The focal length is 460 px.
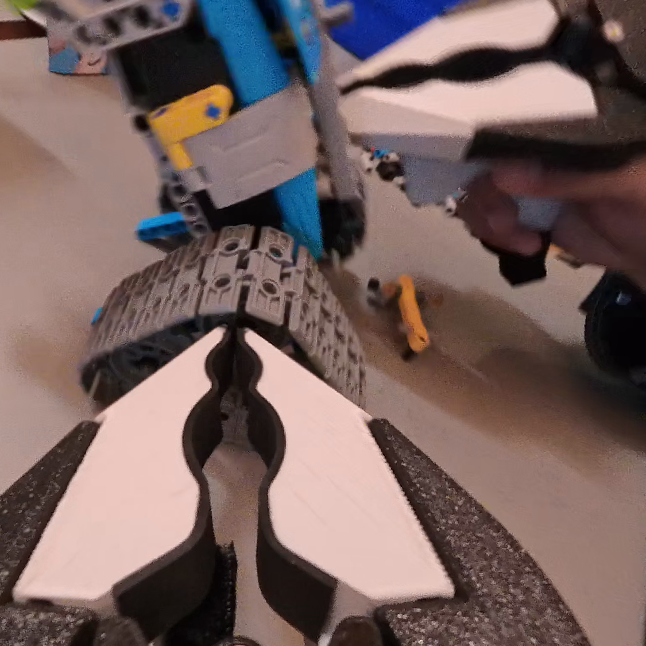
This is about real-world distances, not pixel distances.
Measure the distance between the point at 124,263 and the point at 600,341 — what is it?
0.954 feet

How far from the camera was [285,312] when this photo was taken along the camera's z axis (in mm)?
141

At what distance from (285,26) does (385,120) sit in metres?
0.07

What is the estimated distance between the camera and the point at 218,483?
0.18 m

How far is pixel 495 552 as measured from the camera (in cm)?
7.2

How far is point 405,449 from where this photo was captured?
0.296 feet

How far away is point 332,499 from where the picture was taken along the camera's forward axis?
0.08 meters

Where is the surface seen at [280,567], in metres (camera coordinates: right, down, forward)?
(-0.007, 0.038, 0.067)

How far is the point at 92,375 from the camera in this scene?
157 mm

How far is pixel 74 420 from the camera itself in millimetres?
167

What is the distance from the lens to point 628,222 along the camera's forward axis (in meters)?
0.25

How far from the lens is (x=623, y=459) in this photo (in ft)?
1.07

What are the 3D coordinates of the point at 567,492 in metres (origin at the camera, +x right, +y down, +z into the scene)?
(0.133, 0.099, 0.280)

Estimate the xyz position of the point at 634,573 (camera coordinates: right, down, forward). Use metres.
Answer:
(0.160, 0.136, 0.264)

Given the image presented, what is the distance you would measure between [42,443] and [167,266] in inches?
3.26
